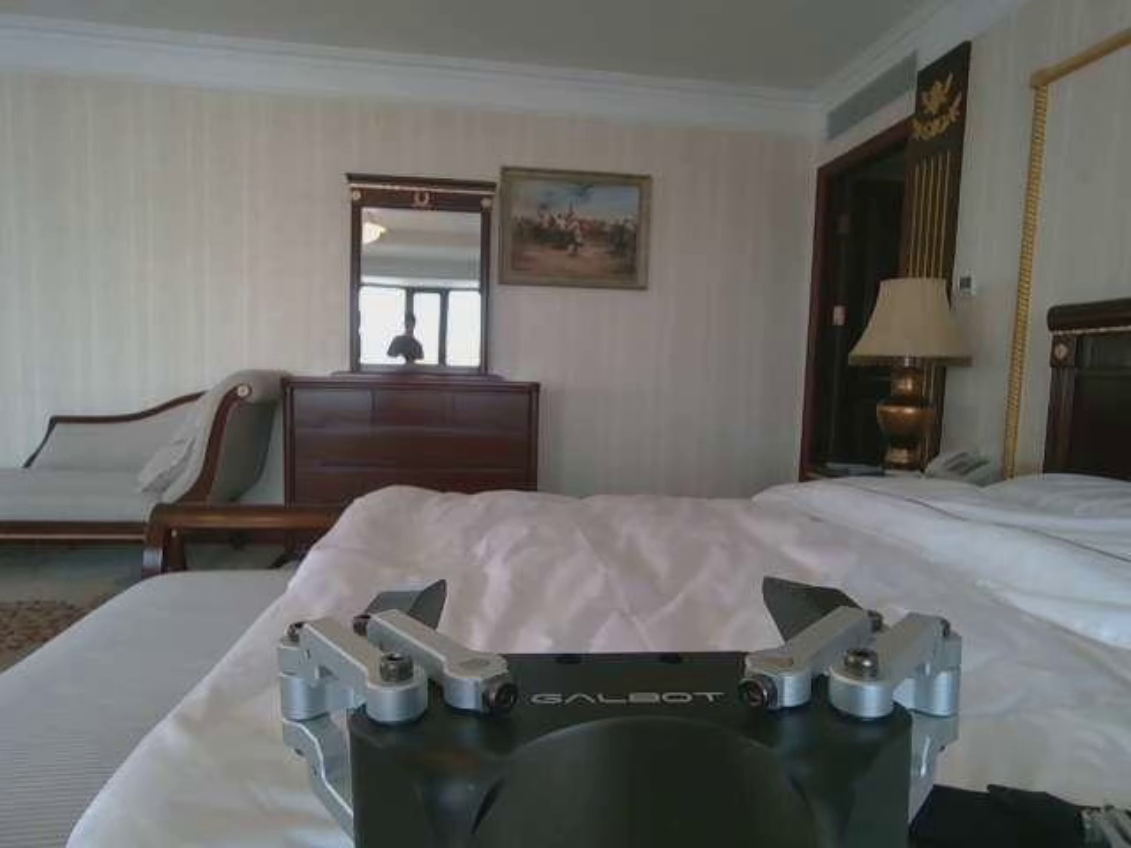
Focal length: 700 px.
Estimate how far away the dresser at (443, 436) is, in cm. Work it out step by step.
True size ≈ 113.0 cm
Edge pixels: (286, 440), (537, 435)
Apparent size = sqrt((537 - 286)^2 + (440 - 435)^2) = 251 px
Depth = focal length * true size / apparent size = 700 * 113.0 / 251 = 315.1 cm
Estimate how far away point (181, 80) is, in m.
3.348
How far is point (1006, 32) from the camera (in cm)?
253.2
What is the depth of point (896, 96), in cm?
314.5
